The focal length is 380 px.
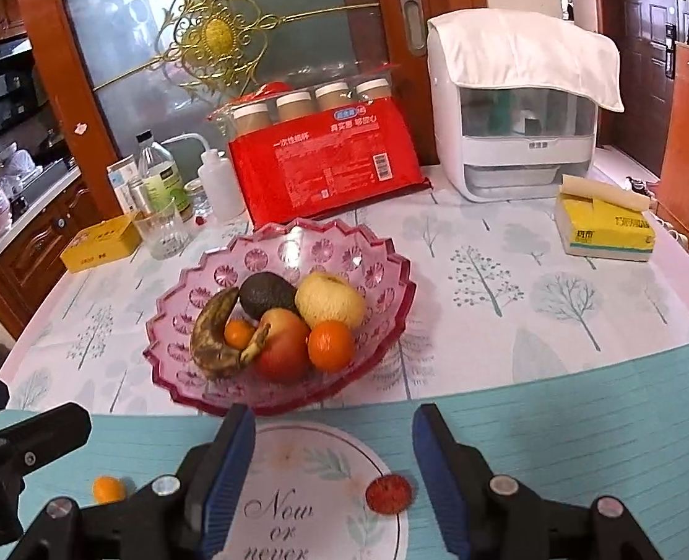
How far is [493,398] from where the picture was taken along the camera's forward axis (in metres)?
0.31

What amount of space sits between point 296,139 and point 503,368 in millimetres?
420

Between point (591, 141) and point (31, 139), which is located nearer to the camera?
point (591, 141)

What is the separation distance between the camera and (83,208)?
5.024ft

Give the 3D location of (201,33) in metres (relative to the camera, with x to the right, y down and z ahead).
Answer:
(-0.260, -0.471, 0.564)

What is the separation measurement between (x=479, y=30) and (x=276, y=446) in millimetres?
553

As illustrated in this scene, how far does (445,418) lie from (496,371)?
0.233ft

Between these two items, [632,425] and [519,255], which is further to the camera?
[519,255]

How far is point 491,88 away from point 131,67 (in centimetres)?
67.1

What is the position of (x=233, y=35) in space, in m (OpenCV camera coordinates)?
(-0.198, -0.458, 0.572)

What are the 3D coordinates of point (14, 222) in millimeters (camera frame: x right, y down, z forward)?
(-1357, -280, 1110)

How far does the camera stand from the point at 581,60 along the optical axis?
1.292ft

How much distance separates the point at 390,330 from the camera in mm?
307

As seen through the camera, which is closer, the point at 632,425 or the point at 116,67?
the point at 632,425

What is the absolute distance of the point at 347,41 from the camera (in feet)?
1.99

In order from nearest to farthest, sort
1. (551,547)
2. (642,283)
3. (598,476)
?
(551,547), (598,476), (642,283)

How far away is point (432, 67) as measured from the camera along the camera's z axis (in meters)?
0.52

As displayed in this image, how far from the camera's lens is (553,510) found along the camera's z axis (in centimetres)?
6.5

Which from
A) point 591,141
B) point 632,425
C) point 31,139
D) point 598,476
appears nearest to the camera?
point 598,476

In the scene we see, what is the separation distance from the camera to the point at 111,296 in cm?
54.6

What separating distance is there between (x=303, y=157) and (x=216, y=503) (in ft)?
1.74

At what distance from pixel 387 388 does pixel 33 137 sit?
7.937 ft

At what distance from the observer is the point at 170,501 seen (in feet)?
0.21
